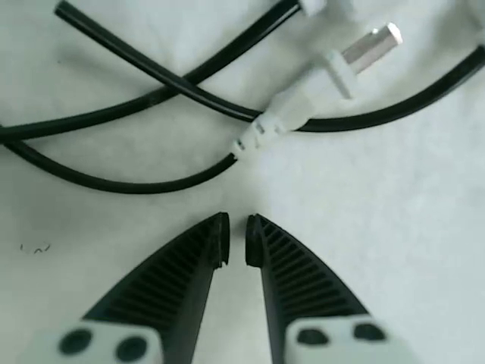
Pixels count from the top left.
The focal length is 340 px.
the bare metal prong at pixel (371, 42) long side: 0.6 inches
